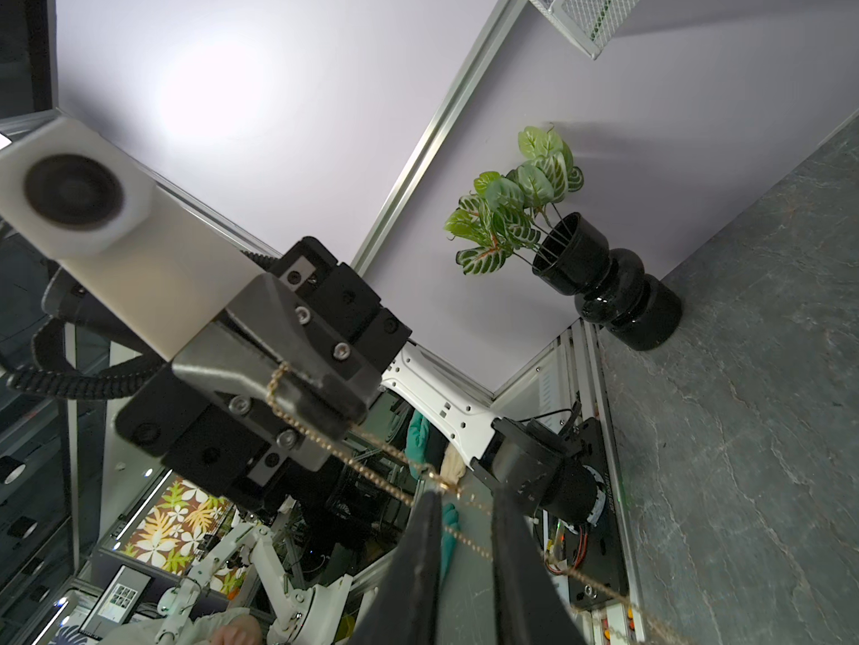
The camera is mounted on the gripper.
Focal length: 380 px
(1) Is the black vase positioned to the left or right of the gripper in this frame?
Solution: Right
